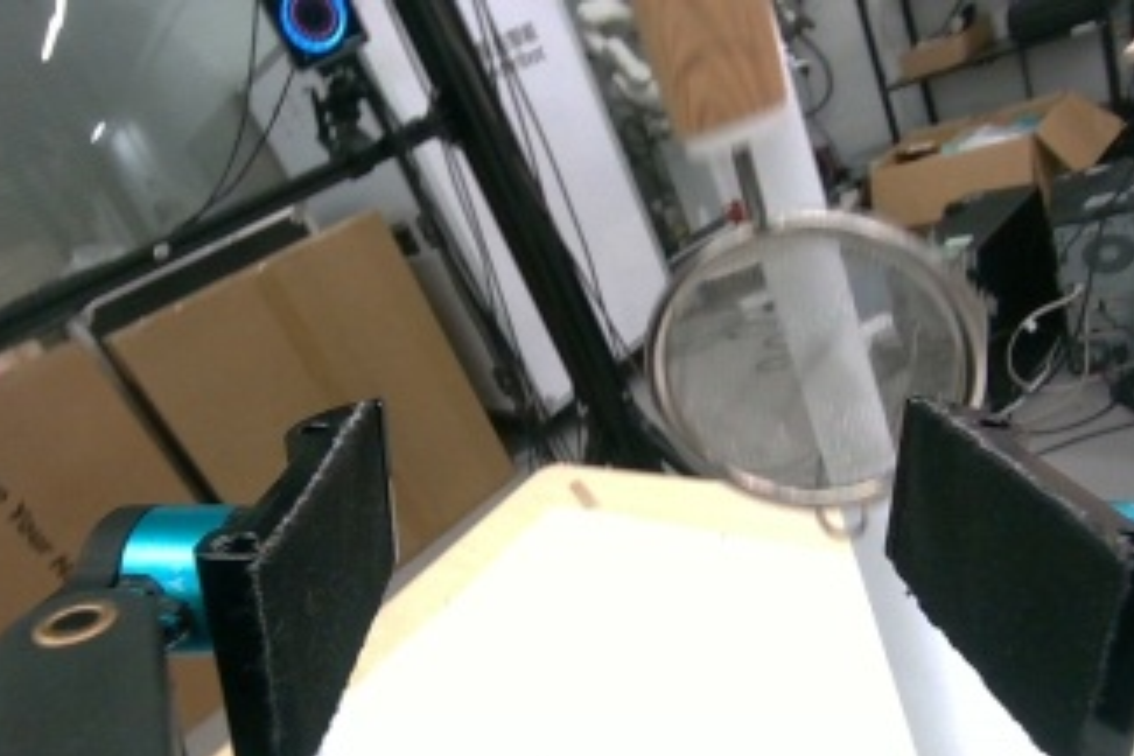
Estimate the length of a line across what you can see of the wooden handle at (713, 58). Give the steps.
Actual size ~ 2.1 cm
Opposite edges: (655, 71), (778, 44)
Size in pixels = sqrt((778 - 655)**2 + (71 - 44)**2) = 126 px
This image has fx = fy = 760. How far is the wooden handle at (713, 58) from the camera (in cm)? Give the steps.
Distance = focal length * actual size / size in pixels = 760 * 2.1 / 126 = 12.7 cm
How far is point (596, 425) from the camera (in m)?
1.51
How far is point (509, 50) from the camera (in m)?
2.12
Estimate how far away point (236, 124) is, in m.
2.49
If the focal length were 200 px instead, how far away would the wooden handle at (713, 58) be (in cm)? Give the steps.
Distance = focal length * actual size / size in pixels = 200 * 2.1 / 126 = 3.3 cm
